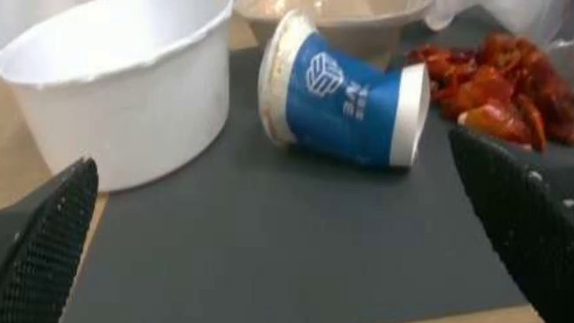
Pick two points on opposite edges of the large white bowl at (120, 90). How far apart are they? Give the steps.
Real size ≈ 17.9 cm
Endpoints: (28, 123), (228, 53)
Size in the image = √((228 − 28)² + (123 − 53)²) = 212 px
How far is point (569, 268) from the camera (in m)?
0.079
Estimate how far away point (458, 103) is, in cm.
35.1
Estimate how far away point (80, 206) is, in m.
0.109
